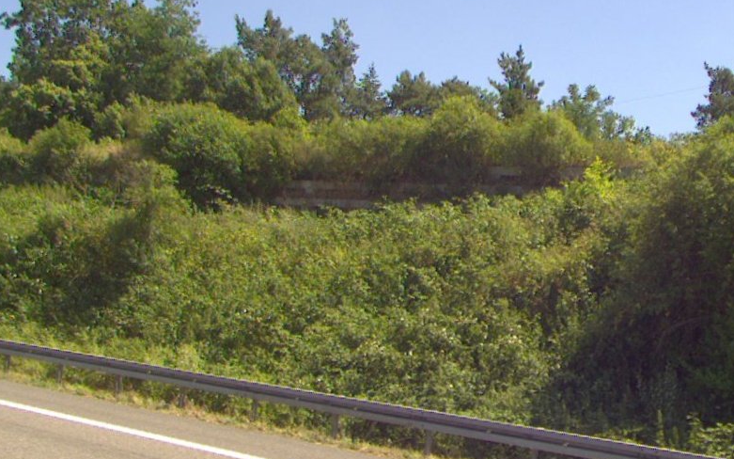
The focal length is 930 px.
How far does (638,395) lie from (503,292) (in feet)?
13.4

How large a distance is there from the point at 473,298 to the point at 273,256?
7.34 m

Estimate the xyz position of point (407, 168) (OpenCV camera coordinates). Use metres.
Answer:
(1.37, -1.87, 30.96)

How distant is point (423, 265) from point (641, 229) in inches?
262

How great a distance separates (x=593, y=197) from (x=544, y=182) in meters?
5.50

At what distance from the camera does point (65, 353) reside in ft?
78.5

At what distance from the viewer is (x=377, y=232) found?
26.5m

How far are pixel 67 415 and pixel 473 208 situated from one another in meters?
15.5

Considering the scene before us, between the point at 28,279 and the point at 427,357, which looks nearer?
the point at 427,357

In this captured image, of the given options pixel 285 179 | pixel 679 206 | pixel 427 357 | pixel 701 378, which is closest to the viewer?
pixel 701 378

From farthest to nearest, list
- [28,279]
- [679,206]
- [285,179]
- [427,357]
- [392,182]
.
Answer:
[285,179] → [392,182] → [28,279] → [427,357] → [679,206]

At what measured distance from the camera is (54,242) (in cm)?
3057

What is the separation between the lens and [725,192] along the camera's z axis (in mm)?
16117

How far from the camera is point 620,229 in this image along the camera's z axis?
66.3 feet

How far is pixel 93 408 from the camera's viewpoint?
16.7 m

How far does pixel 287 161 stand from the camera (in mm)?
33525

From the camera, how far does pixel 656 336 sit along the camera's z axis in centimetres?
1757

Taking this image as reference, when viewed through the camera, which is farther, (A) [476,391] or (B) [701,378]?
(A) [476,391]

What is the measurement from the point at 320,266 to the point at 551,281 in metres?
7.77

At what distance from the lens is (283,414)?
19310 millimetres

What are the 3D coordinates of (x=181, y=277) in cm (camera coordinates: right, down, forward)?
(-505, 132, 2648)

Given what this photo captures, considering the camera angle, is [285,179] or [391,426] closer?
[391,426]

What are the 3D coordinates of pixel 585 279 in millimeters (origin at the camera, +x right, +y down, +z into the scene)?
(4656, 992, 19382)
